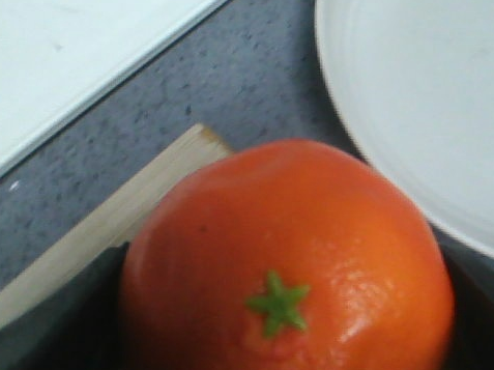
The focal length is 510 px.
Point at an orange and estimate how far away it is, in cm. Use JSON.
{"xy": [287, 300], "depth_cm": 8.3}
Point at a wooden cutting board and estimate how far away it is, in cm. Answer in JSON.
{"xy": [119, 217], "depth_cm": 17.2}
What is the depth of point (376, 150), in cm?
19.7
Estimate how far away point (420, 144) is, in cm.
21.2
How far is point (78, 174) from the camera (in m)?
0.190
